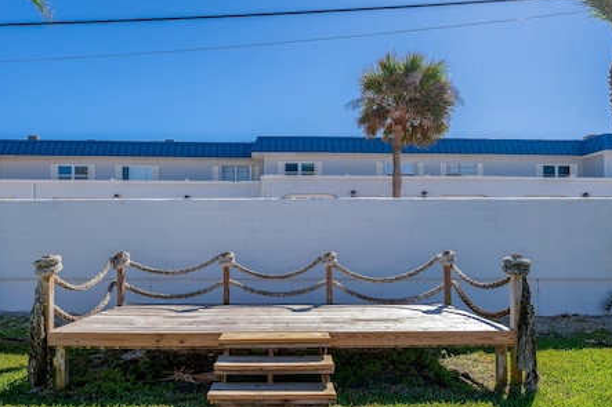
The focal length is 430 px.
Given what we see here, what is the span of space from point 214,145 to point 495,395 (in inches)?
690

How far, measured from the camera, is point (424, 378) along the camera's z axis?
510 centimetres

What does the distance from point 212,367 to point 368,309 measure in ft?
8.05

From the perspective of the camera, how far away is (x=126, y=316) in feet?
18.8

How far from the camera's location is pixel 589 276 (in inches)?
324

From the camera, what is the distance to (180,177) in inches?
763

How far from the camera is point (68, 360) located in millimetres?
4601

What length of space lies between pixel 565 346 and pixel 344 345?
12.3 ft

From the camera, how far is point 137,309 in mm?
6346

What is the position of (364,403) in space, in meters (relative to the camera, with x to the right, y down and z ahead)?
(0.58, 2.02, 4.22)

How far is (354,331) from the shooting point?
4891mm

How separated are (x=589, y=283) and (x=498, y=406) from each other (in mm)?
5360

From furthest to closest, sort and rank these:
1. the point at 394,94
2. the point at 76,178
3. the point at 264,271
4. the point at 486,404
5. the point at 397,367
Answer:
the point at 76,178, the point at 394,94, the point at 264,271, the point at 397,367, the point at 486,404

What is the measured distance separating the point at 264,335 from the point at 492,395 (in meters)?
2.49

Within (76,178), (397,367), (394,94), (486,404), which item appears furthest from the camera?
(76,178)

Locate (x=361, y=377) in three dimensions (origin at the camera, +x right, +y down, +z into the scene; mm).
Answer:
(657, 2097, 5063)

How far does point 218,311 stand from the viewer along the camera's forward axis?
20.7ft

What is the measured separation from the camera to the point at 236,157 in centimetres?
1963

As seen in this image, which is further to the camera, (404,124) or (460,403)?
(404,124)

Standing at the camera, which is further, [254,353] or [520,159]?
[520,159]

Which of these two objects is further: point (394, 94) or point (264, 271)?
point (394, 94)

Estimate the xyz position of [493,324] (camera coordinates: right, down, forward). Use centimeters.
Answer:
(230, 151, 533)

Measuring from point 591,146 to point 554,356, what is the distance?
55.9 feet
